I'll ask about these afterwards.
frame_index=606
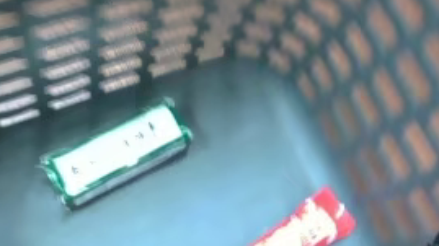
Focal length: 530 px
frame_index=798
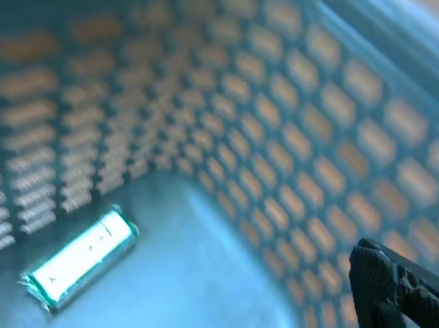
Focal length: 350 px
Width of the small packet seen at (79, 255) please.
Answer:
3.7 cm
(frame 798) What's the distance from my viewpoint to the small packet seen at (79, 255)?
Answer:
28.1 cm
